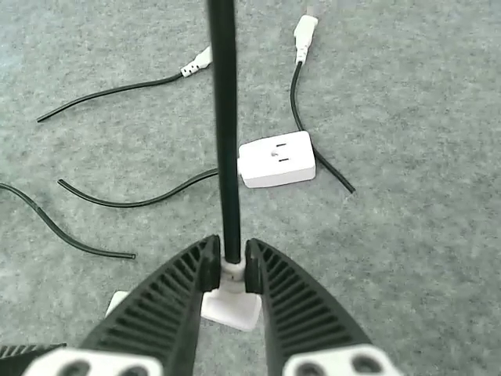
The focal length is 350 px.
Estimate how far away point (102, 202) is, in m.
0.251
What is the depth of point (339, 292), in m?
0.215
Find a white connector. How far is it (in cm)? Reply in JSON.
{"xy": [307, 25], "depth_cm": 30.2}
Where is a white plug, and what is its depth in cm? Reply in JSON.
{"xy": [274, 160], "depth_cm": 23.7}
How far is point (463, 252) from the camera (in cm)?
21.8
